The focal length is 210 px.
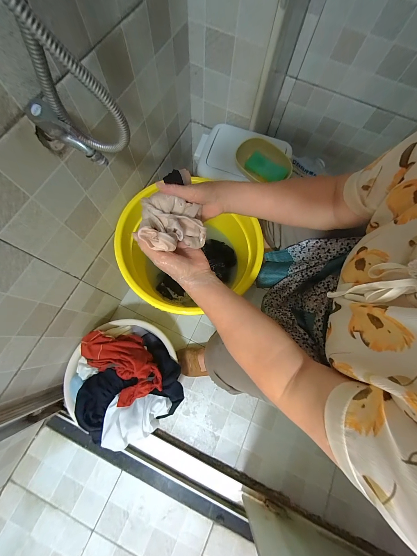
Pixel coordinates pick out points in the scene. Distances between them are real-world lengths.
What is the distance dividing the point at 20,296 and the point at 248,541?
879 mm

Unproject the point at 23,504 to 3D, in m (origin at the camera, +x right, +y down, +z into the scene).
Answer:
(-0.529, 0.647, 0.595)

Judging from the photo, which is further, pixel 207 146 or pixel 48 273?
pixel 207 146

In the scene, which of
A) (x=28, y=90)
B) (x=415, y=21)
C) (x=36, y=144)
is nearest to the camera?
(x=28, y=90)

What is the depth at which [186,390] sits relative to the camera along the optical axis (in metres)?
0.718

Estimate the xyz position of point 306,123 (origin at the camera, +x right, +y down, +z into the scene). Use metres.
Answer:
(0.420, -0.659, 0.891)

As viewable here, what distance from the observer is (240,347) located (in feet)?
0.943

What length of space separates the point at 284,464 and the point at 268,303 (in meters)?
0.575

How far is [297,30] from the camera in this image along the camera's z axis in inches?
25.28

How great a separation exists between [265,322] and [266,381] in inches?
3.11

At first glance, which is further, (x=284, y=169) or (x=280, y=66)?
(x=280, y=66)

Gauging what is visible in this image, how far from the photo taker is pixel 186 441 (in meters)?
0.672

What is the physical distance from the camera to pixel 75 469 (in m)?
0.625

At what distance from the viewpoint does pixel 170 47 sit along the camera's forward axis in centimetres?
45.4

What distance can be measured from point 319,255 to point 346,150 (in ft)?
2.675

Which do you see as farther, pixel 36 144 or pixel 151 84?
pixel 151 84

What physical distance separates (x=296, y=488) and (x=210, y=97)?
121.7 cm

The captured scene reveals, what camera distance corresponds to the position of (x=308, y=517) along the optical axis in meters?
0.623

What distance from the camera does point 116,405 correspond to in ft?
1.763

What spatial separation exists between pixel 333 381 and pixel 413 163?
0.881ft

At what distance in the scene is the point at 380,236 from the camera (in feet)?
0.915

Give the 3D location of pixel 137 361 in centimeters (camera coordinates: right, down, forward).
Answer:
(-19.0, 22.5, 56.0)

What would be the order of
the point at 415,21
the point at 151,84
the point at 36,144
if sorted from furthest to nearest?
the point at 415,21
the point at 151,84
the point at 36,144
